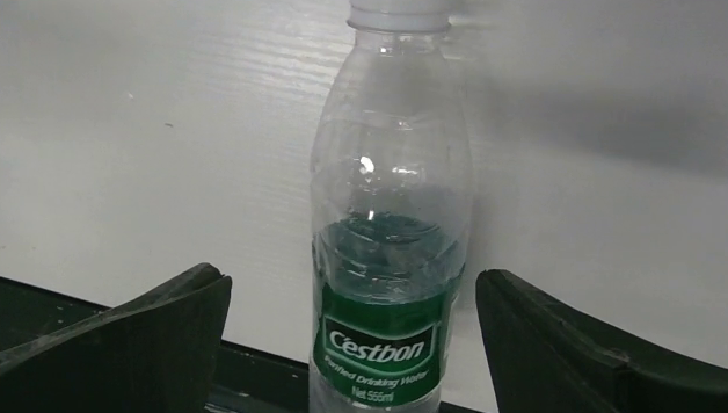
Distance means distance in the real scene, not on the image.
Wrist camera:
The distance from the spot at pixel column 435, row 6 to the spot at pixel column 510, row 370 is 13.0cm.
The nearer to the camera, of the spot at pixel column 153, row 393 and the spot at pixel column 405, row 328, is the spot at pixel column 153, row 393.
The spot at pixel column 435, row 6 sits 18.3cm from the camera.
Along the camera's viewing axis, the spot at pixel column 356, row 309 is 18.6cm out.
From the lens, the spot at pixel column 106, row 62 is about 23.5cm away.
